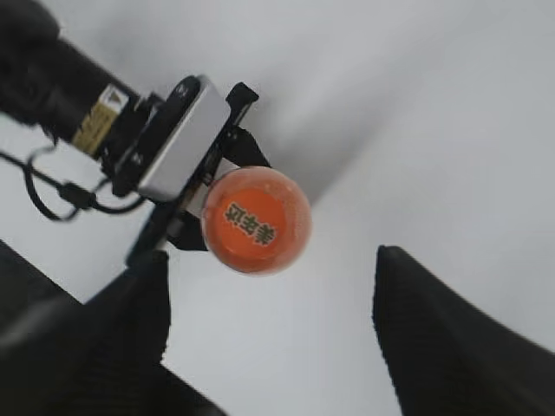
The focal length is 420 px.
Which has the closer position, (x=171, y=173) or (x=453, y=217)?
(x=171, y=173)

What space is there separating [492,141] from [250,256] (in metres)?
0.328

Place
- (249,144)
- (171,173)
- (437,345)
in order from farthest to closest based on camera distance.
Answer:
(249,144) → (171,173) → (437,345)

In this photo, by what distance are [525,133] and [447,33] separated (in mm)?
121

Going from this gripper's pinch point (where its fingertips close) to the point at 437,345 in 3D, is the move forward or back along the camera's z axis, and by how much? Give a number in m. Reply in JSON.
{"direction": "back", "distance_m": 0.040}

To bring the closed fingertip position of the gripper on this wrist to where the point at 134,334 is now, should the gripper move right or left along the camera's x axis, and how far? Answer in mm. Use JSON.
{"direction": "left", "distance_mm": 30}

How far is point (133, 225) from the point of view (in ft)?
1.336

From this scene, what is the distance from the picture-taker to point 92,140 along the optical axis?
0.286 meters

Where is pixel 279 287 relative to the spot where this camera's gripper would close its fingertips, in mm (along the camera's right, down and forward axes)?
(1, 66, 286)

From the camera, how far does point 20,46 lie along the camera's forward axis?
10.11 inches

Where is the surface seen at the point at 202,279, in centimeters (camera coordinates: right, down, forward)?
(-7.4, 8.4, 40.8)

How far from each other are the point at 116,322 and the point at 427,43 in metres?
0.408

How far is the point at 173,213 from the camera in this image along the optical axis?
324mm

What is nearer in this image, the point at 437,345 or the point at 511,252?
the point at 437,345

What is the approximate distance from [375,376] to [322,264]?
116 mm

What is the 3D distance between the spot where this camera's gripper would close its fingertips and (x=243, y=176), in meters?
0.110

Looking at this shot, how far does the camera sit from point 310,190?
40.8cm

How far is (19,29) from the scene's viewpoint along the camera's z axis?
0.828 feet

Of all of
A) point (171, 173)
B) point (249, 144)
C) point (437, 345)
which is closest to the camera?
point (437, 345)

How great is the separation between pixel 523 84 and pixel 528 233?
0.468 feet

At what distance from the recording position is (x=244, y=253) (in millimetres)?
173

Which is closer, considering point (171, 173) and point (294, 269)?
point (171, 173)

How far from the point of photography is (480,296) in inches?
15.97

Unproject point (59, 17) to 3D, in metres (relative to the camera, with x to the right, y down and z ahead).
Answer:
(-0.209, -0.166, 0.408)

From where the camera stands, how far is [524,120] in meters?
0.410

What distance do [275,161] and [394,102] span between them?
12.7cm

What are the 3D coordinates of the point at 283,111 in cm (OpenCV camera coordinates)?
(0.3, -7.8, 40.9)
